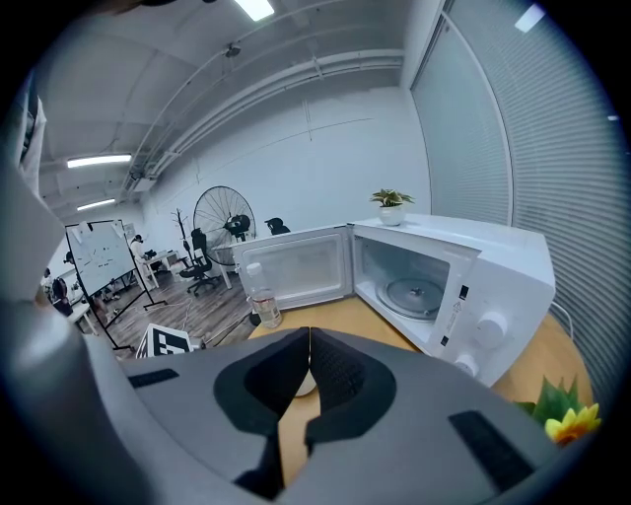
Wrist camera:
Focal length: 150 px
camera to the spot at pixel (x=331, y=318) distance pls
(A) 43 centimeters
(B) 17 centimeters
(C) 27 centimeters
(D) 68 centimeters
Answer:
A
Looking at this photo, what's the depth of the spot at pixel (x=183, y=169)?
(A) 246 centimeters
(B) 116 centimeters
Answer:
A
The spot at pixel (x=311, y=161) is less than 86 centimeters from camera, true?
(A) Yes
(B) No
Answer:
B
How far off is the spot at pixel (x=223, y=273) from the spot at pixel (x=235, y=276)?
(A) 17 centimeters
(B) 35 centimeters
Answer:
B
